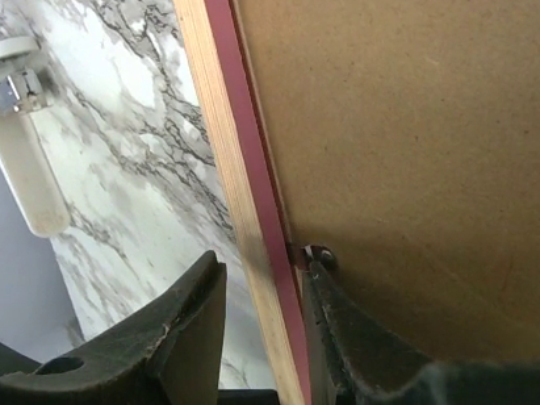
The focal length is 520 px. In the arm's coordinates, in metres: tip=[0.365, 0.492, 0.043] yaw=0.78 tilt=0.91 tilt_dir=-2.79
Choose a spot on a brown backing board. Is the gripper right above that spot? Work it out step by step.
Brown backing board: at (476, 69)
Going straight down, the gripper lands at: (291, 257)
Offset right in the image: about 0.047 m
Offset up in the image: about 0.066 m
Image right, in the arm's axes = (cos(yaw), sin(yaw)) = (cos(0.78), sin(0.78)) = (0.711, 0.703)
Image up, in the arm's axes = (-sin(yaw), cos(yaw)) = (-0.703, 0.711)
Move = offset right * image right + offset up * image up = 0.047 * (0.711, 0.703) + 0.066 * (-0.703, 0.711) = (-0.013, 0.080) m
Target = tip + move = (0.365, 0.492) + (-0.013, 0.080) = (0.352, 0.572) m
Distance to move = sqrt((-0.013)^2 + 0.080^2) = 0.081 m
Lined up (within 0.02 m)? 0.081 >= 0.02, so no
